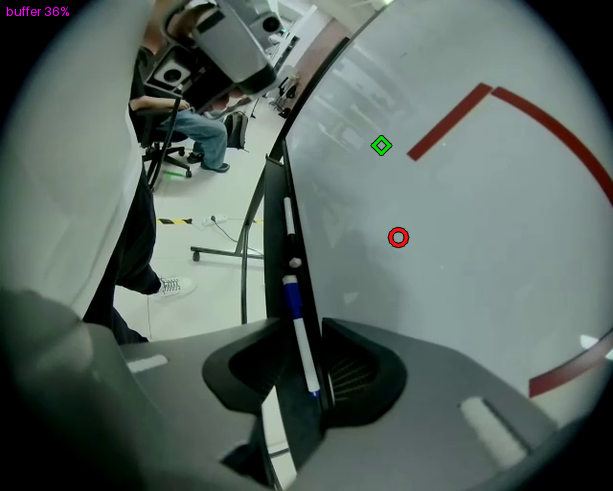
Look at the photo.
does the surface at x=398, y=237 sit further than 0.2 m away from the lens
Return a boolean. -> False
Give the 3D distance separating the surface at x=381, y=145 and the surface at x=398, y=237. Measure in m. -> Approx. 0.077 m
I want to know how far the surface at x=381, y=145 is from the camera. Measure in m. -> Approx. 0.094 m
